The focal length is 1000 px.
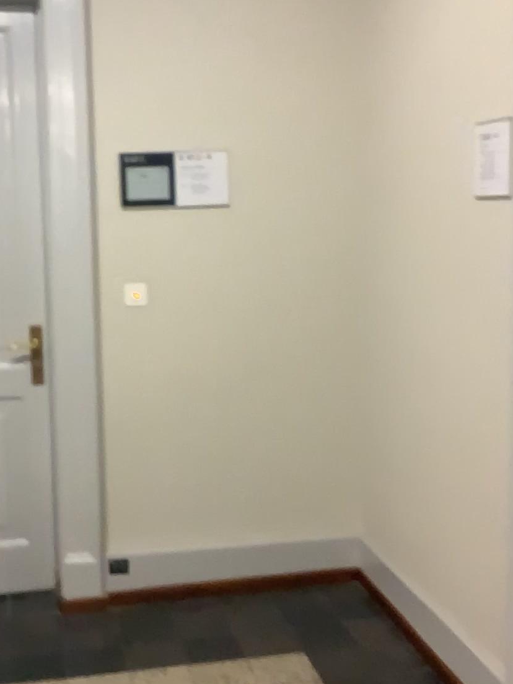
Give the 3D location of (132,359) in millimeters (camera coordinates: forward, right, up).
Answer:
(3821, -476, -69)

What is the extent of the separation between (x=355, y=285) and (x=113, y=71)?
49.2 inches

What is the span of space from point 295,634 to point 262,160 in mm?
1757

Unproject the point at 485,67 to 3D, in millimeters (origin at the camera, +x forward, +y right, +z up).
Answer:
(2855, 652, 783)

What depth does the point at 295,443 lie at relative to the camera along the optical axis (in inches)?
158

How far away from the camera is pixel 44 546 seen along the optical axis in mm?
3980

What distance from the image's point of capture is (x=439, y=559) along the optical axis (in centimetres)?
338

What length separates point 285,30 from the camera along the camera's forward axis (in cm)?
377

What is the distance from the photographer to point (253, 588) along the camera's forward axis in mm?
3984

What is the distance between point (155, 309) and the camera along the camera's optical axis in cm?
382

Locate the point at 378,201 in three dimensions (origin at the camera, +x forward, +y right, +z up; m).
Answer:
(3.80, 0.46, 0.53)

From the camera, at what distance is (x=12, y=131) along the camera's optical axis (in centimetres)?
376

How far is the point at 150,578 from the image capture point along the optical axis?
12.8 feet

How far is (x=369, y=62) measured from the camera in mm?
3839
